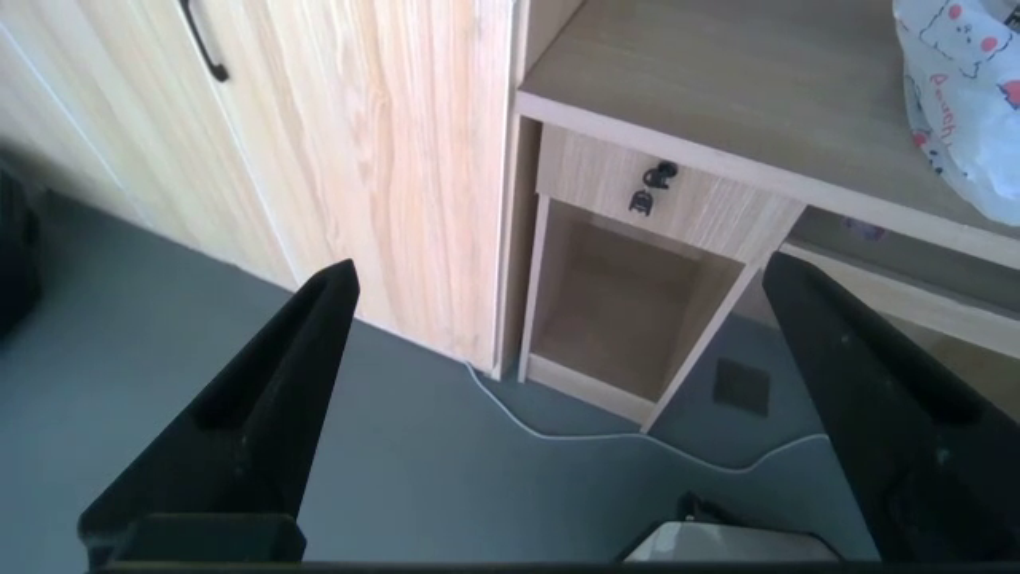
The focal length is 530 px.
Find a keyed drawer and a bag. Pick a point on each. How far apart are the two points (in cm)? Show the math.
Keyed drawer: pixel (727, 217), depth: about 56.2 cm
Bag: pixel (958, 32), depth: about 45.3 cm
Gap across the image: about 21.1 cm
Depth gap = 56.2 - 45.3 = 10.9 cm
Straight-line distance = sqrt(gap across the image^2 + depth gap^2) = sqrt(21.1^2 + 10.9^2) = 23.7 cm
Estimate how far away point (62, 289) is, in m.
1.16
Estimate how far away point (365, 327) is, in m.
1.14
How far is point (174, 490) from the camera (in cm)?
7.4
